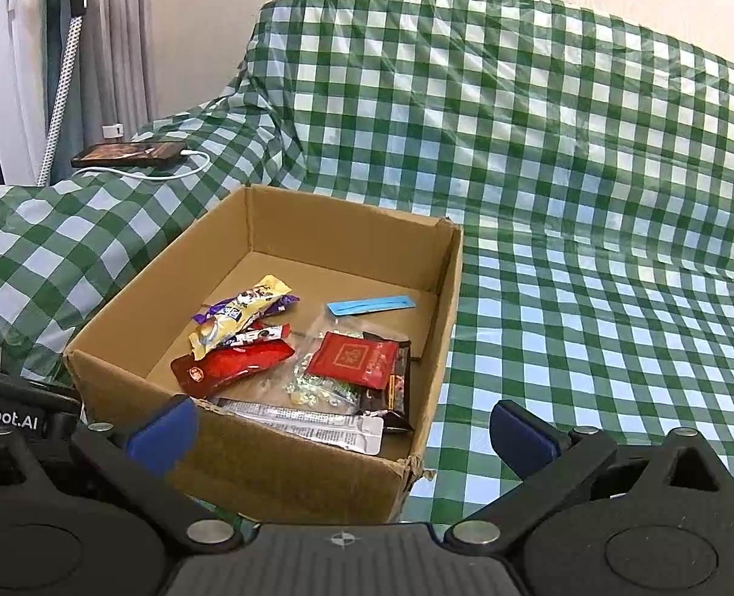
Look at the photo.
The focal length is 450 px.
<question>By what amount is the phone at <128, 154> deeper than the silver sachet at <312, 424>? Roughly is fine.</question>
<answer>about 0.13 m</answer>
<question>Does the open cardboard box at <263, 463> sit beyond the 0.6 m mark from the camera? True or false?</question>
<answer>false</answer>
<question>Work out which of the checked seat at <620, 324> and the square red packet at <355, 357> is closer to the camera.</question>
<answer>the square red packet</answer>
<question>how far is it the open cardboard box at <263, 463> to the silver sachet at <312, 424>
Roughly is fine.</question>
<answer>about 0.09 m</answer>
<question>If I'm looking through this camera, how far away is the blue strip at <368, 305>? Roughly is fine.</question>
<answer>about 0.52 m</answer>
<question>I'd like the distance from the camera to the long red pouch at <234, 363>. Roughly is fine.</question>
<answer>about 0.41 m</answer>
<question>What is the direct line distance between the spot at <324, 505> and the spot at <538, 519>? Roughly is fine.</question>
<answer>about 0.26 m</answer>
